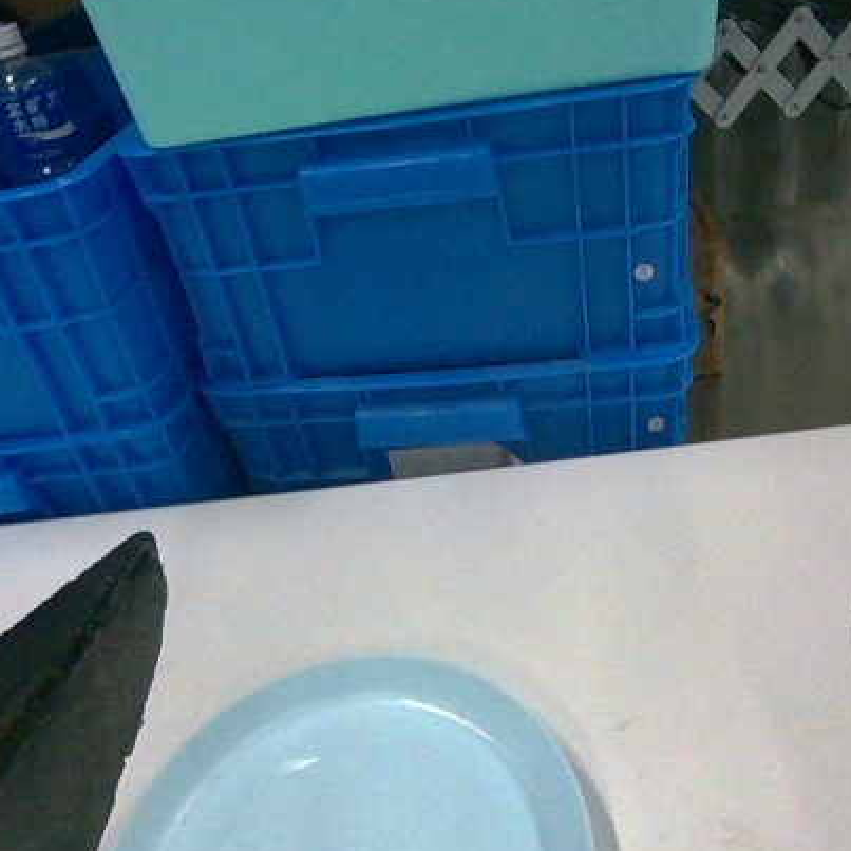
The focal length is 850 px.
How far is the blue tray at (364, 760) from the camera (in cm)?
36.5
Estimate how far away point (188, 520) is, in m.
0.52
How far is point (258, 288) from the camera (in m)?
0.51
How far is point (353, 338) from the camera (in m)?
0.52
